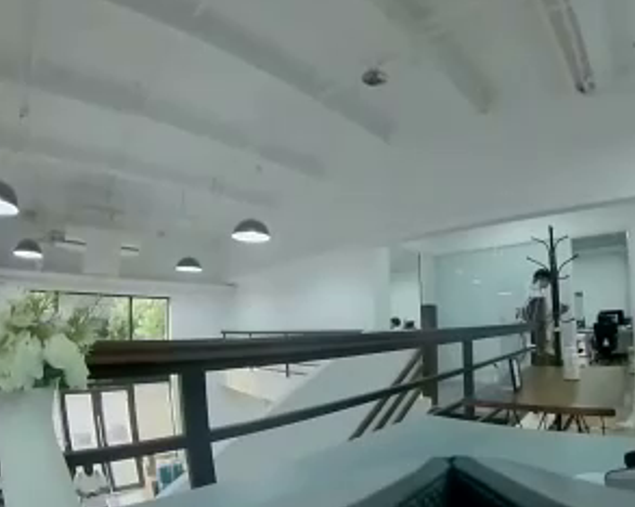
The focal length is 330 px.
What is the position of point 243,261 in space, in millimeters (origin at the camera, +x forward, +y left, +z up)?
(7608, 1624, -151)

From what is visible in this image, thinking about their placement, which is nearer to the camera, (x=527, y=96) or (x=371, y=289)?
(x=527, y=96)

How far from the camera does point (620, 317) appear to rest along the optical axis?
3.598m

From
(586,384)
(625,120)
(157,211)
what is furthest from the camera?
(157,211)

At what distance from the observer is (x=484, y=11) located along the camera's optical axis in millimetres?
2494

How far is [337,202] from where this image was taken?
5656 millimetres

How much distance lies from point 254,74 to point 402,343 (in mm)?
3843

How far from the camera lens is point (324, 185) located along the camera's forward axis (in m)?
5.979

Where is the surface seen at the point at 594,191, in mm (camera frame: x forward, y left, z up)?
(2555, -2745, 763)

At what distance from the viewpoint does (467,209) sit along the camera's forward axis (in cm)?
375.6

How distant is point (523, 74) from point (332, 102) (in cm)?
235.5

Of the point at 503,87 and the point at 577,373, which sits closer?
the point at 577,373

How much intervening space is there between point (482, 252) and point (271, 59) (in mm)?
4143

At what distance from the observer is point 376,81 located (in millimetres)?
2617

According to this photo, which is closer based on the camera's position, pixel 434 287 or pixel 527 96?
pixel 527 96

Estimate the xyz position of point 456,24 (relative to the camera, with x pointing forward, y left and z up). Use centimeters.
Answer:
(275.0, -115.3, 230.4)

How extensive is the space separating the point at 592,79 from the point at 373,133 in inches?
115.37

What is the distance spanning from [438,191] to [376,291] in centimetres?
170.8

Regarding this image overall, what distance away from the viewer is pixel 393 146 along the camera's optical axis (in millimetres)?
4872

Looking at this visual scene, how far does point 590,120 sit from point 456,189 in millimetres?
1830

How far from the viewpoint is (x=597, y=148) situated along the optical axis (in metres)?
2.590

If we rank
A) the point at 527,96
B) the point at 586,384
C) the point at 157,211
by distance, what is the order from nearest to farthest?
the point at 586,384, the point at 527,96, the point at 157,211

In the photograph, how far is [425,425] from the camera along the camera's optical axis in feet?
2.837
